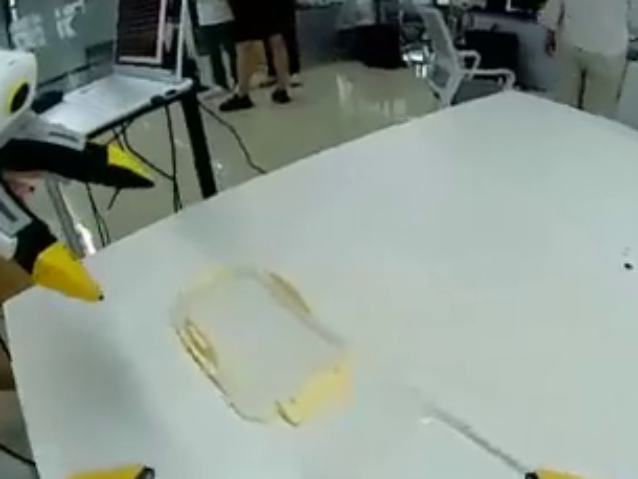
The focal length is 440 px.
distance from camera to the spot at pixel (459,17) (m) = 3.95
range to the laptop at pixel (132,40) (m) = 0.71
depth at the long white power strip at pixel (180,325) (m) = no long white power strip in view
